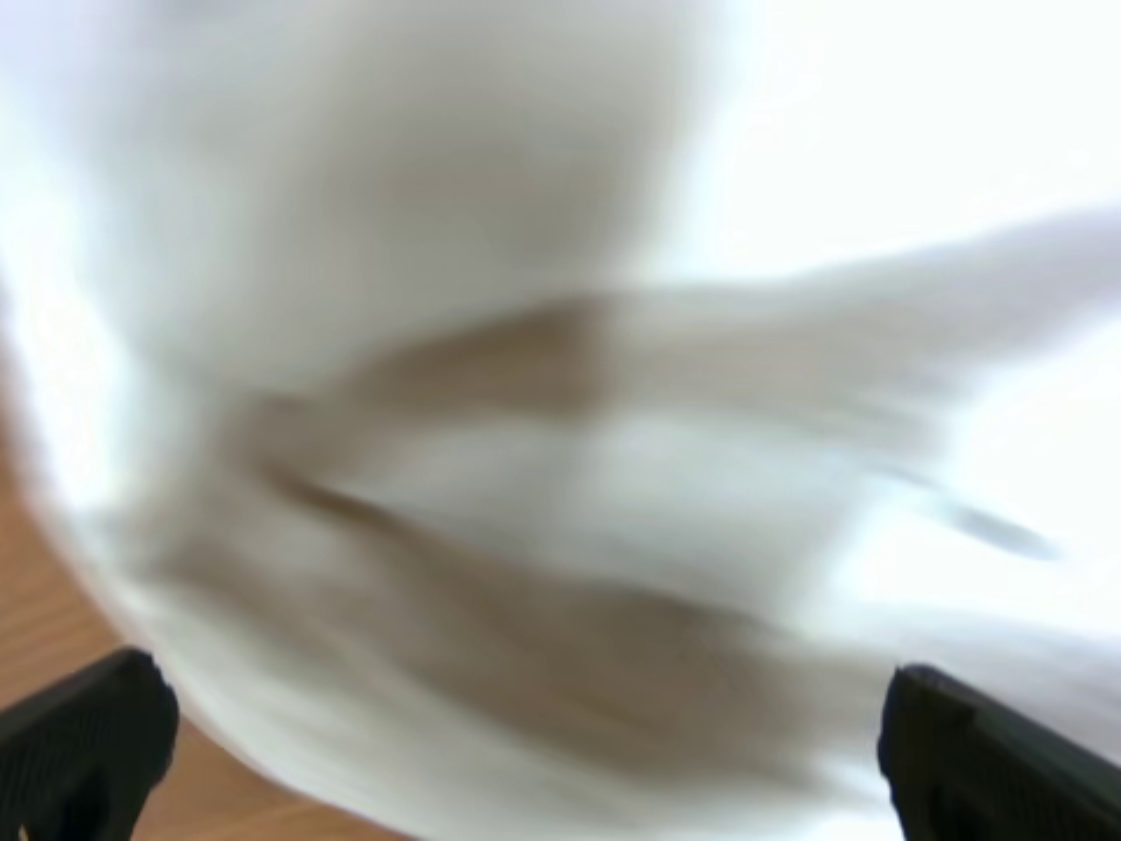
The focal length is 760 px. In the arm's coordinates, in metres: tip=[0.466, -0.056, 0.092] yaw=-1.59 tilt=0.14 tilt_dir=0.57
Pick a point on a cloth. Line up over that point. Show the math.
Cloth: pixel (552, 318)
Going straight down, the gripper lands at: (553, 425)
Offset right in the picture ≈ -0.001 m
Offset up in the picture ≈ 0.027 m
Picture right, in the arm's axes = (cos(yaw), sin(yaw)) = (cos(-1.59), sin(-1.59)) = (-0.019, -1.000)
Picture up, in the arm's axes = (-sin(yaw), cos(yaw)) = (1.000, -0.019)
Move = offset right × picture right + offset up × picture up = -0.001 × (-0.019, -1.000) + 0.027 × (1.000, -0.019) = (0.027, 0.000) m
New position = tip + move = (0.466, -0.056) + (0.027, 0.000) = (0.493, -0.056) m
Distance to move = √(0.027² + 0.000²) = 0.027 m
Lined up to begin with (within 0.02 m)? 0.027 ≥ 0.02, so no
